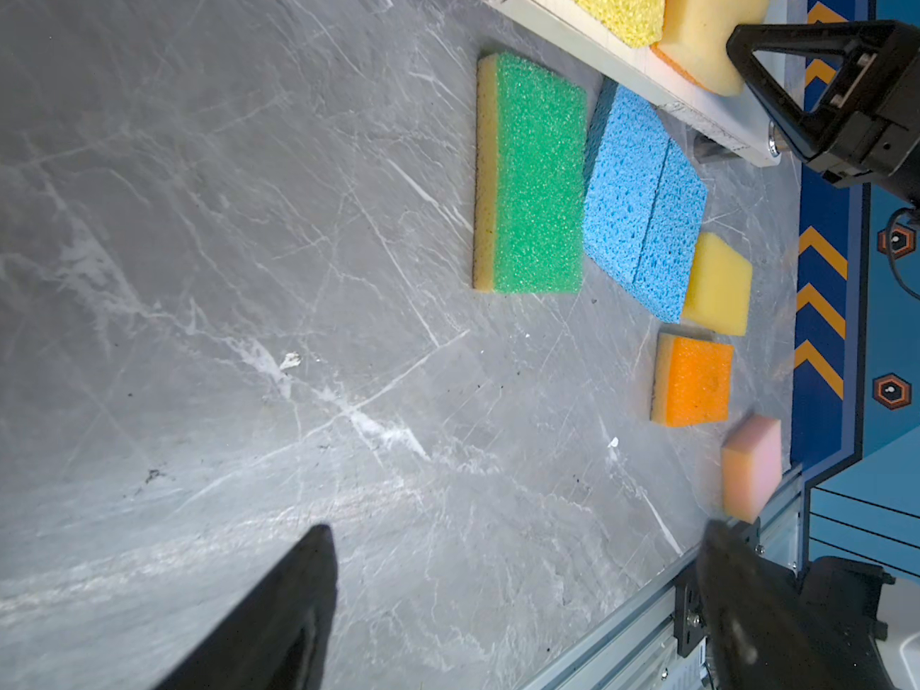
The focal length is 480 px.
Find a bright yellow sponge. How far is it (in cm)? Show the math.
Pixel: (723, 273)
Edges: (712, 329), (730, 247)
Apparent span = √((730 − 712)² + (329 − 247)²) = 84 px
Physical span ≈ 7.4 cm
Distance = focal length × physical span / apparent span = 480 × 7.4 / 84 = 42.3 cm
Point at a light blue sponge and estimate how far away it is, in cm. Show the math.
Pixel: (680, 200)
Edges: (652, 312), (689, 161)
Apparent span = √((689 − 652)² + (312 − 161)²) = 155 px
Physical span ≈ 12.6 cm
Distance = focal length × physical span / apparent span = 480 × 12.6 / 155 = 39.0 cm
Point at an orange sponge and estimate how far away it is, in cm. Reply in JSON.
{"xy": [690, 400], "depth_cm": 40.4}
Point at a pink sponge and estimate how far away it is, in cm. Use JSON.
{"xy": [751, 453], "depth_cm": 49.7}
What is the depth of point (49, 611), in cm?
14.2
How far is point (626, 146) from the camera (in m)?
0.333
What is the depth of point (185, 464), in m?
0.166
